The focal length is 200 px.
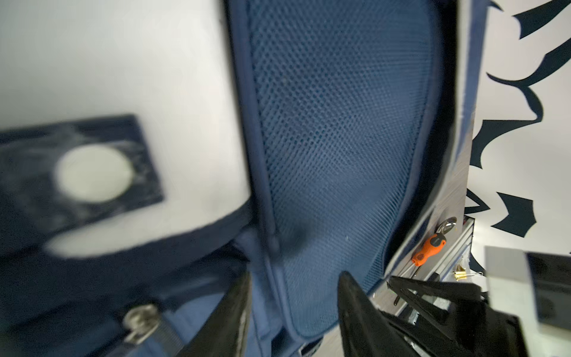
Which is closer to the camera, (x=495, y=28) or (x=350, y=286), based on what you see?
(x=350, y=286)

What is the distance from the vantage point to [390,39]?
7.8cm

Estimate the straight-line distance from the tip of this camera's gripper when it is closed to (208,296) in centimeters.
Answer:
4.2

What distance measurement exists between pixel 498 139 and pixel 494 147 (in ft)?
0.062

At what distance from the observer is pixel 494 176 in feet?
1.574

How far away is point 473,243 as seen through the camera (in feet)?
1.870

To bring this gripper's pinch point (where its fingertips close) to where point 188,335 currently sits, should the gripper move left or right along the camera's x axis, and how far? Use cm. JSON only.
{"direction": "left", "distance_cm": 5.0}

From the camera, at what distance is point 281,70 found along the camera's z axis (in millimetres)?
65

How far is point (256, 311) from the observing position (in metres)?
0.126

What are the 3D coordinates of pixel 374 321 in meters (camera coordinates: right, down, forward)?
(0.027, 0.045, 0.064)

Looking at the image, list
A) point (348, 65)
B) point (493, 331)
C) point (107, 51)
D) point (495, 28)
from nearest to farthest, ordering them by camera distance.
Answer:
point (107, 51)
point (348, 65)
point (493, 331)
point (495, 28)

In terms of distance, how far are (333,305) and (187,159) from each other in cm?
15.2

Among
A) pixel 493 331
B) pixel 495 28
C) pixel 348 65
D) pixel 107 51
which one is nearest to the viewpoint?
pixel 107 51

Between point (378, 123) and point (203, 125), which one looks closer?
point (203, 125)

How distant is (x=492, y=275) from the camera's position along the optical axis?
0.117m

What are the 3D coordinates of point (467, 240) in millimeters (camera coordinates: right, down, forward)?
(487, 178, 551)

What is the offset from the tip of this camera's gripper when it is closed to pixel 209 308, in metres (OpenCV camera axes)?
(-0.041, 0.014, 0.008)

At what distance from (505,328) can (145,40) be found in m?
0.265

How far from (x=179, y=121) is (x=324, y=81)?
51 mm

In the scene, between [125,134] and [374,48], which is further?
[374,48]

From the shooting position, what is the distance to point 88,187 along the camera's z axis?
0.054m

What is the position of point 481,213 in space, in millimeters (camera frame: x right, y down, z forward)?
(504, 105, 529)

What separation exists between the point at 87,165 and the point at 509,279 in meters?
0.196

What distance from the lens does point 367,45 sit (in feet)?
0.245

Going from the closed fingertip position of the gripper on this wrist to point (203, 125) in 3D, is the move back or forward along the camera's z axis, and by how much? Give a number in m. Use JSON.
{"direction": "back", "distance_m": 0.028}

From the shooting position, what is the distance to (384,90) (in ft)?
0.282
